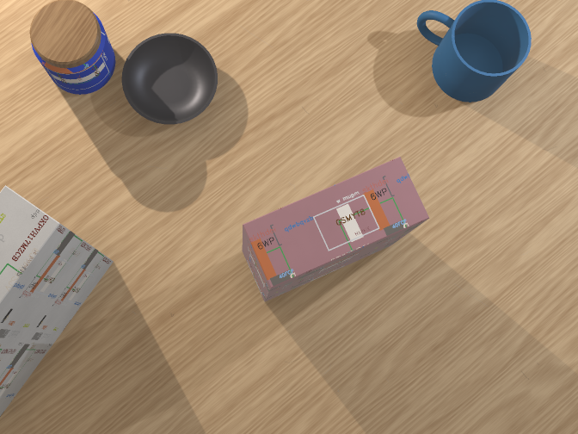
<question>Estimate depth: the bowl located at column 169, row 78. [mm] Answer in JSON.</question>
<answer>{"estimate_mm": 941}</answer>
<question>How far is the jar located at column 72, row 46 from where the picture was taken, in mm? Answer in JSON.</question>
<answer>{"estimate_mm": 843}</answer>
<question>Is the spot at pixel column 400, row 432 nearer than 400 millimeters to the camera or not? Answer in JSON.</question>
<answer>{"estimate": false}</answer>
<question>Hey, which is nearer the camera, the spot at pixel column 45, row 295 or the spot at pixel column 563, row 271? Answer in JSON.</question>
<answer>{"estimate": "spot at pixel column 45, row 295"}</answer>
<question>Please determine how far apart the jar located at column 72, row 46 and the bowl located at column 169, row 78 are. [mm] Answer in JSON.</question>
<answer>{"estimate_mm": 132}</answer>
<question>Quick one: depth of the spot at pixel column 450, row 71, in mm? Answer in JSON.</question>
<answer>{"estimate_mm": 912}</answer>
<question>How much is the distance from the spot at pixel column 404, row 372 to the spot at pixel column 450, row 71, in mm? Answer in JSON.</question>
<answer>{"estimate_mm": 341}</answer>
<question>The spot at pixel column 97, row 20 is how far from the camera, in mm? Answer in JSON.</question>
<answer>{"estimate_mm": 868}</answer>
